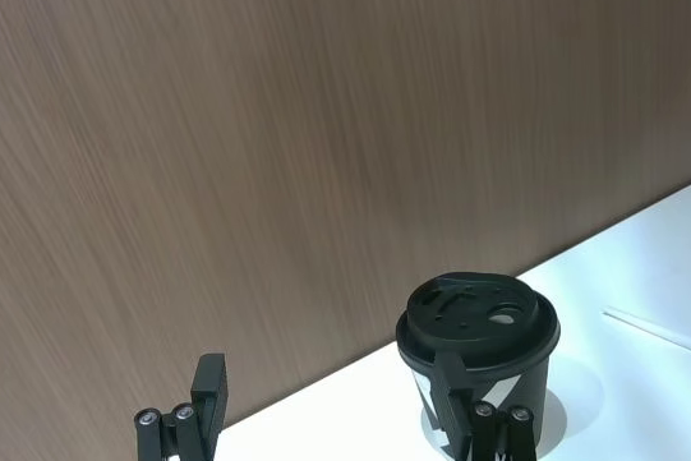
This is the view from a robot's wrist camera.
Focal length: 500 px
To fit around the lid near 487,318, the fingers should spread 8.7 cm.
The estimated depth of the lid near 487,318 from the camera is 27.6 cm.
